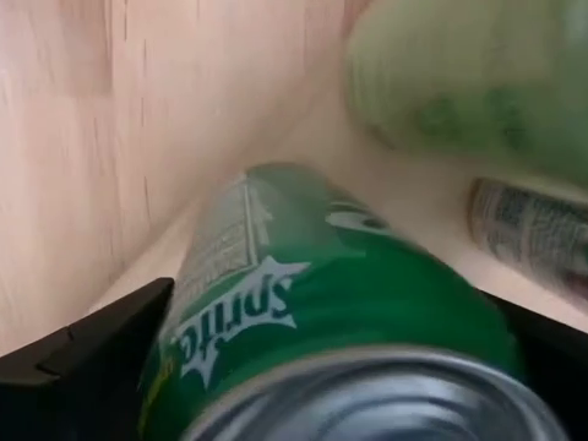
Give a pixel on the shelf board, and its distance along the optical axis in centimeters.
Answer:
[418,195], 17.4 centimeters

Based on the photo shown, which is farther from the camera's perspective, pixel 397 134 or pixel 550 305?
pixel 550 305

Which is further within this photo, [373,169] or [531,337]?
[373,169]

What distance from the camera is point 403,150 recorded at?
16.1 centimetres

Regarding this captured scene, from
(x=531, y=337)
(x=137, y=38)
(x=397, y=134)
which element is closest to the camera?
(x=531, y=337)

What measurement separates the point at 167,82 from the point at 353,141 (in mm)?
95

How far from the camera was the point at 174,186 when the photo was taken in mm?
201

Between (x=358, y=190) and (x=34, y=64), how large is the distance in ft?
0.528

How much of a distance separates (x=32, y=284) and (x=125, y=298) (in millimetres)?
154

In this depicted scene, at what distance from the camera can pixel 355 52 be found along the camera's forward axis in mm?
161

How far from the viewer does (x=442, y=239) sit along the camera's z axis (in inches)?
7.09

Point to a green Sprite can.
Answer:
(322, 305)

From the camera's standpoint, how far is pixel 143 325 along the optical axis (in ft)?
0.273

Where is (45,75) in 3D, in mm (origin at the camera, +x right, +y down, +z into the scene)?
(-118, -69, 181)

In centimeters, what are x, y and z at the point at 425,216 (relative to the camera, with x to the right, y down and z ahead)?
(5.7, -0.2, 17.6)

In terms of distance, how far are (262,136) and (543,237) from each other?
0.127 m

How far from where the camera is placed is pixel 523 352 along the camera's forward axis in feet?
0.248

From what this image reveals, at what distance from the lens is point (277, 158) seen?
0.162m

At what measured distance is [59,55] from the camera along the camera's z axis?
17.9 cm
